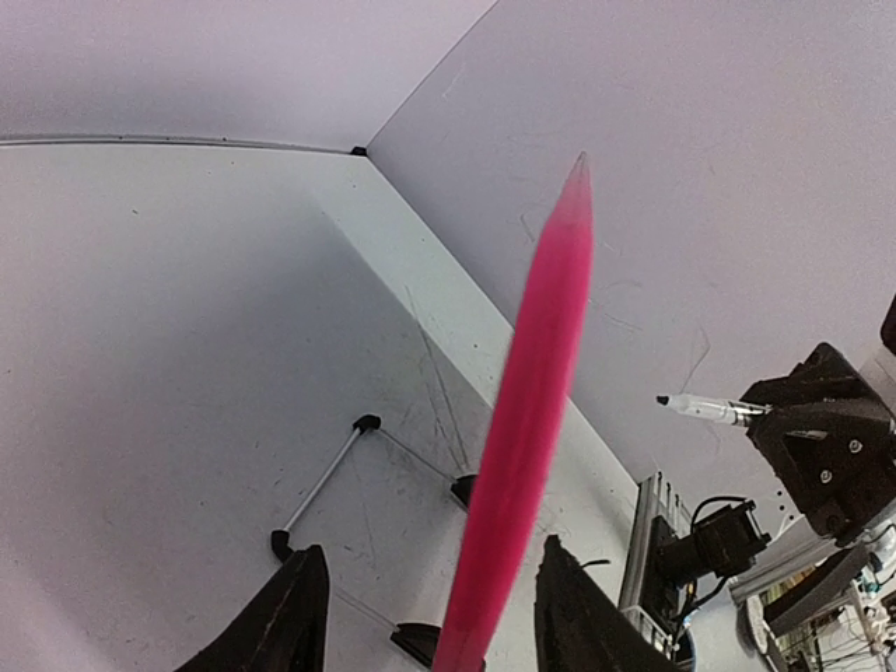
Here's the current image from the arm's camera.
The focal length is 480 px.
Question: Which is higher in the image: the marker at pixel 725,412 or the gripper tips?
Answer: the marker at pixel 725,412

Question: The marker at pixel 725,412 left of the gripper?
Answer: no

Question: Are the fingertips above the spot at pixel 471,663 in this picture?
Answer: yes

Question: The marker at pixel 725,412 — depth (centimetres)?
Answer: 16.9 centimetres

